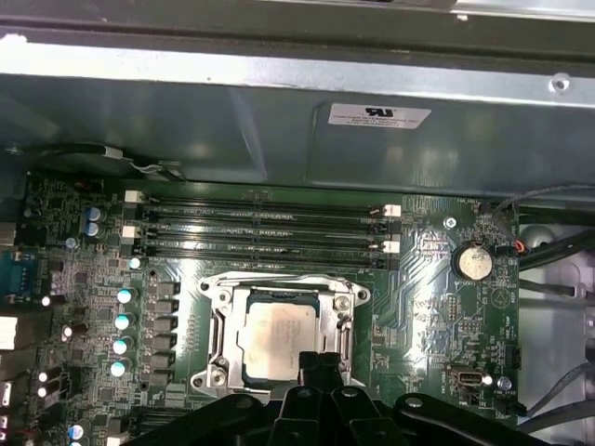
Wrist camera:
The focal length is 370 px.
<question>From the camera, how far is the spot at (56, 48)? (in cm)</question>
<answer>Approximately 7.7 cm</answer>
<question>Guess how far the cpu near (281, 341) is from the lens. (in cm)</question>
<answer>Approximately 21.0 cm</answer>
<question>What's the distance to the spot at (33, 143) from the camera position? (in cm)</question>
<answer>Approximately 16.5 cm</answer>
